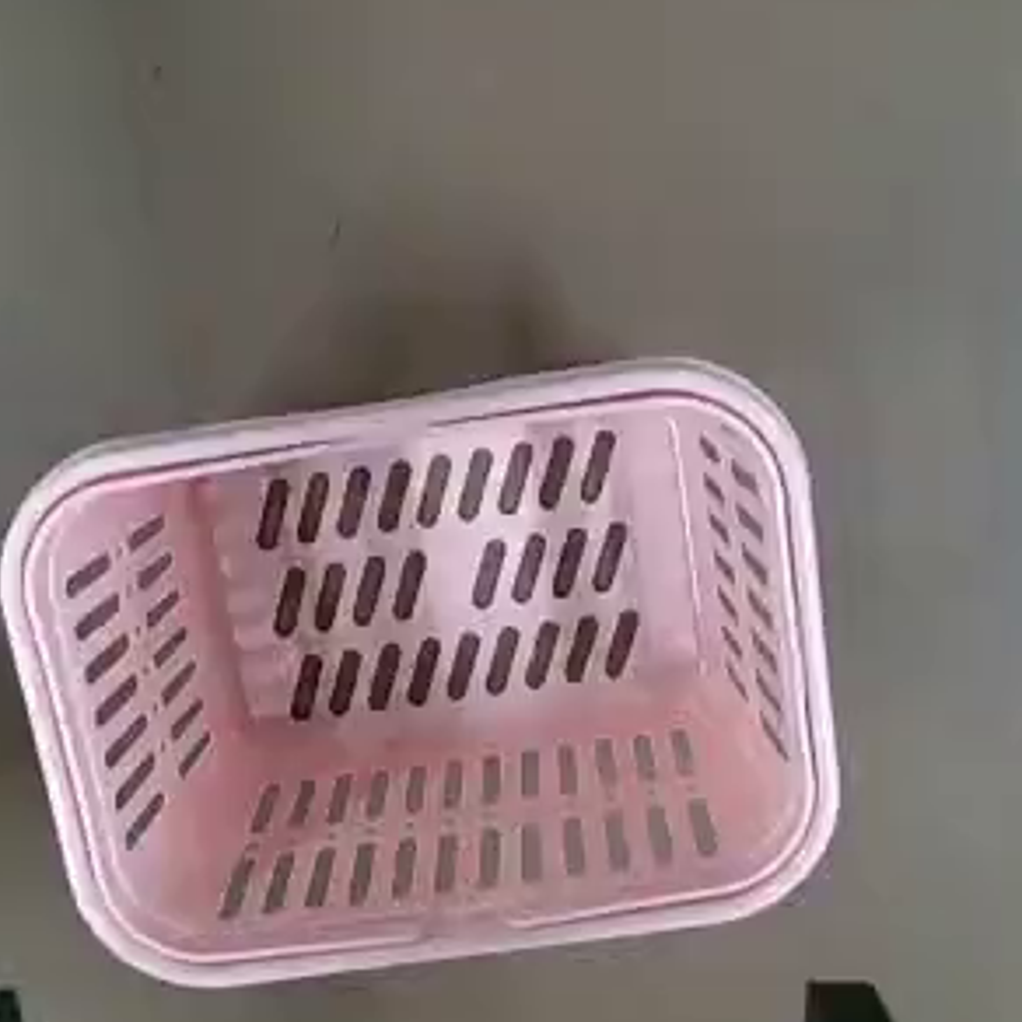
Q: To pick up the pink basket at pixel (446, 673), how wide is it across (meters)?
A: It measures about 0.274 meters.
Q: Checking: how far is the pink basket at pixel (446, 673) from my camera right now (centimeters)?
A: Looks like 62.4 centimeters.
